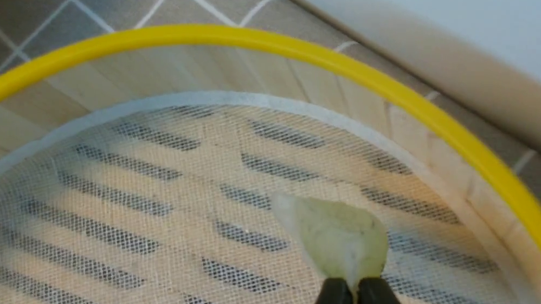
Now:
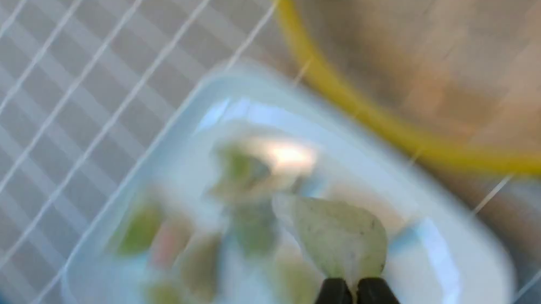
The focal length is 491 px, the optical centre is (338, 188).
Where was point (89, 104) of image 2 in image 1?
out of view
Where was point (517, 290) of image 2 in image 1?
out of view
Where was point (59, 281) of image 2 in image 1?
out of view
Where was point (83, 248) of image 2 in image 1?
out of view
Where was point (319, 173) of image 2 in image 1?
out of view
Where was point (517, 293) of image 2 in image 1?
out of view
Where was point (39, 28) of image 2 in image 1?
out of view
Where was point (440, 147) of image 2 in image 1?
out of view
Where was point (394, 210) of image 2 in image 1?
out of view
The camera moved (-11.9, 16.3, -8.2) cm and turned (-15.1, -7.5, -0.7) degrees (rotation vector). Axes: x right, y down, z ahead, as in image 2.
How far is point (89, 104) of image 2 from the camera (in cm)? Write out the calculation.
In image 1: out of view, so can't triangulate
Depth by eye ≈ 38.2 cm
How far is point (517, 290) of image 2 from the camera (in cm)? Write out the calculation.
In image 1: out of view, so can't triangulate
Depth by eye ≈ 27.6 cm
